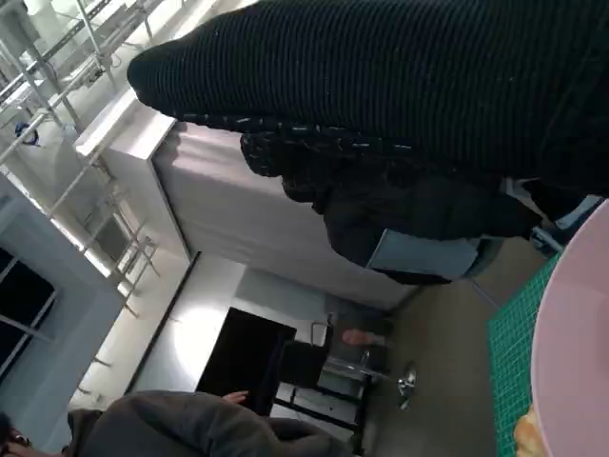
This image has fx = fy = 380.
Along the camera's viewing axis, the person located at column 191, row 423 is 72.1 cm out.
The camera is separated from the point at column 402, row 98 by 5.8 cm.
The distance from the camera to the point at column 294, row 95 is 6.3 cm.
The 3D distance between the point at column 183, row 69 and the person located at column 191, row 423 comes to 78.7 cm.
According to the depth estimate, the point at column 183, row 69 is 7.0 cm from the camera.
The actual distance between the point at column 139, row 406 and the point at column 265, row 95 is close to 84.1 cm.
